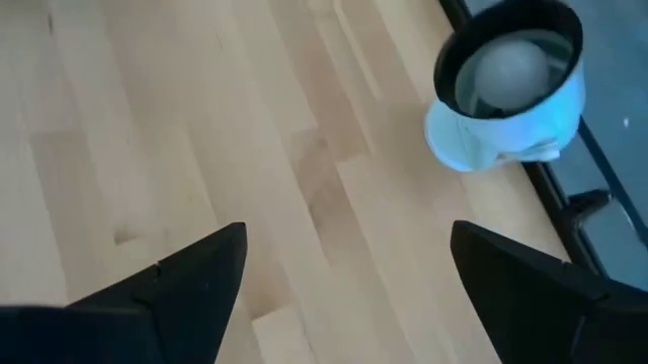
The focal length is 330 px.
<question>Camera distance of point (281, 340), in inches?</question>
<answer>About 12.7in.</answer>
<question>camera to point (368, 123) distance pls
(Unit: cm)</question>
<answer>About 40.0cm.</answer>
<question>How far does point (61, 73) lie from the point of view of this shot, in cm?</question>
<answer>About 34.2cm.</answer>
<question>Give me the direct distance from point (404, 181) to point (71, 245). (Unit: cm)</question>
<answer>About 34.9cm.</answer>
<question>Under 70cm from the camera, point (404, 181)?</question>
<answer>Yes.</answer>
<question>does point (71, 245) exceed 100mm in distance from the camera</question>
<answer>Yes.</answer>
